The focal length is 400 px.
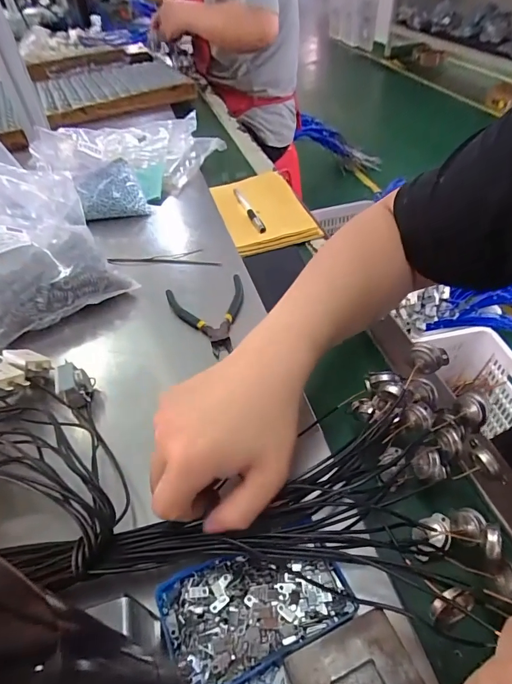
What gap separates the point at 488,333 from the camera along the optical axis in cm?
106.7

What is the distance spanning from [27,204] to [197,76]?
110.1 cm

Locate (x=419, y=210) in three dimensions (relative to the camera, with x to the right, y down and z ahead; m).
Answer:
(0.138, -0.108, 0.346)

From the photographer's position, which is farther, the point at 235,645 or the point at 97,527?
the point at 97,527

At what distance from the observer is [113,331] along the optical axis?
1.668 ft

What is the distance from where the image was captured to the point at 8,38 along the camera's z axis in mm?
731

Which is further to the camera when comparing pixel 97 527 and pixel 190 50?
pixel 190 50

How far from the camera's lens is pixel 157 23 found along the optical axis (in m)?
1.305

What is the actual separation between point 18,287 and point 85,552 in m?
0.316

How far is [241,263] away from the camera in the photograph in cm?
54.7

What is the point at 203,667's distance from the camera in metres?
0.216

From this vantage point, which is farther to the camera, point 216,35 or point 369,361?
point 216,35

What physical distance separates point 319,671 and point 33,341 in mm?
434

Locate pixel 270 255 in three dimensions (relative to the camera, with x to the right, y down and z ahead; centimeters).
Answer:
(2.1, -11.8, 58.2)

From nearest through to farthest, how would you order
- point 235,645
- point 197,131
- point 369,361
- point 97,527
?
point 235,645 < point 97,527 < point 369,361 < point 197,131

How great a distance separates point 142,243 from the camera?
68.1cm

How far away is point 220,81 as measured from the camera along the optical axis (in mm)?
1419

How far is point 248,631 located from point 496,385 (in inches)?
42.12

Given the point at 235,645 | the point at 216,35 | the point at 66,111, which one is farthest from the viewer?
the point at 216,35

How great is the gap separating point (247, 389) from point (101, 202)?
507 mm

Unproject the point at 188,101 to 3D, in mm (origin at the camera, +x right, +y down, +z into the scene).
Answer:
(-177, -624, 1135)

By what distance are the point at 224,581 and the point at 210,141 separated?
794mm

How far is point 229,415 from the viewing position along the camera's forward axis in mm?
246
